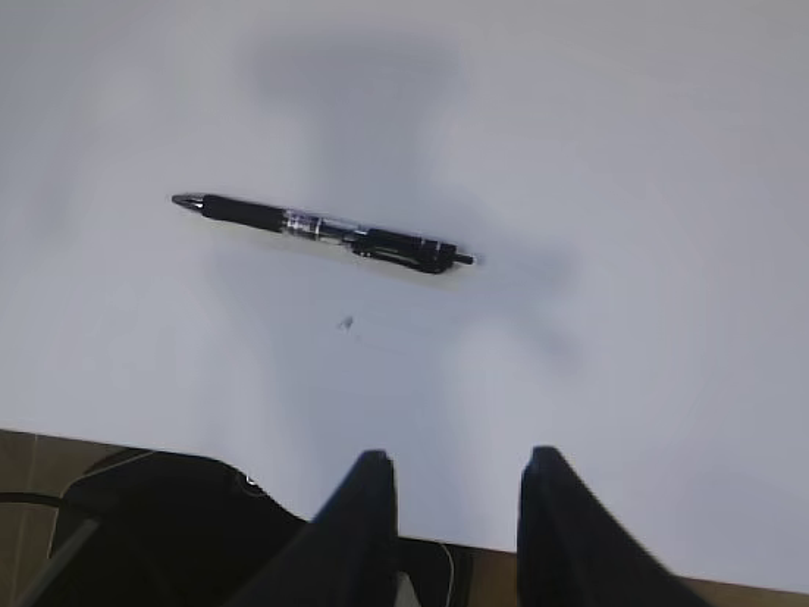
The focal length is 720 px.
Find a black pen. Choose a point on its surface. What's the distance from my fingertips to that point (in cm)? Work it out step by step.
Where the fingertips would meet: pixel (453, 470), depth ≈ 12.1 cm
Black pen: pixel (414, 252), depth ≈ 34.2 cm
Forward = object depth - fingertip depth = 34.2 - 12.1 = 22.1 cm
Right of the fingertips ≈ -2.0 cm
Down from the fingertips ≈ -5.7 cm
Total distance = √(forward² + right² + down²) = √(22.1² + (-2.0)² + (-5.7)²) = 22.9 cm
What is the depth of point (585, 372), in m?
0.344
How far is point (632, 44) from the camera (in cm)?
35.6
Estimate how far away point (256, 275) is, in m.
0.351
